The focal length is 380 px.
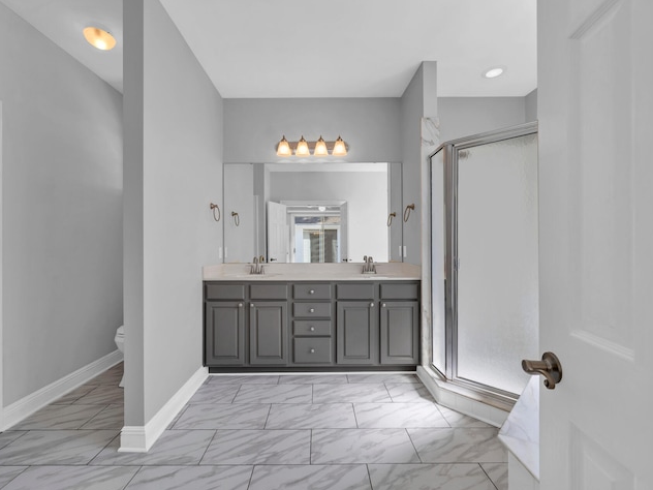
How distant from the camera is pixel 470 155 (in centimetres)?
264

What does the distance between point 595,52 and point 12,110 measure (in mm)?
3124

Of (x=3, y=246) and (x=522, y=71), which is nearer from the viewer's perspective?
(x=3, y=246)

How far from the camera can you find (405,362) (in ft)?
11.0

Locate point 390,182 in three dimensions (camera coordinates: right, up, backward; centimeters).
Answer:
(63, 62, -380)

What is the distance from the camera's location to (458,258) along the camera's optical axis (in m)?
2.74

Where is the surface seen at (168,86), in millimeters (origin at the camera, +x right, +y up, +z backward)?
(-1030, 1036, -2490)

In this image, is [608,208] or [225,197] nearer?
[608,208]

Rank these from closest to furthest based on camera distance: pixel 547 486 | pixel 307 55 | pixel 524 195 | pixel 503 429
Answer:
pixel 547 486 < pixel 503 429 < pixel 524 195 < pixel 307 55

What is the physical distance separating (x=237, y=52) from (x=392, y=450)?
2.97 metres

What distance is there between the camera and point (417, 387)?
10.1 ft

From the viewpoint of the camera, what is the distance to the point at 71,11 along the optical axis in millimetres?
2483

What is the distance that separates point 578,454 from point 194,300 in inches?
114

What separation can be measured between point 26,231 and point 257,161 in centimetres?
200

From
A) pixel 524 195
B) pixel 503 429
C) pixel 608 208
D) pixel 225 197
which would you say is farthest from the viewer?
pixel 225 197

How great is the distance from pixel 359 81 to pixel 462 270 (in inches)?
76.5

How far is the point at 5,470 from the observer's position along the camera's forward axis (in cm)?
193

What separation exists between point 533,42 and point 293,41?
177 centimetres

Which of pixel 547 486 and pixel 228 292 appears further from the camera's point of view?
pixel 228 292

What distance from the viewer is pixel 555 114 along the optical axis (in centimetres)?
78

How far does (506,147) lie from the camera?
8.04ft

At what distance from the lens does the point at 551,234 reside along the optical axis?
798mm

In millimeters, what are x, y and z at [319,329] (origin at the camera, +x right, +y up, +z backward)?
(-60, -754, -3400)
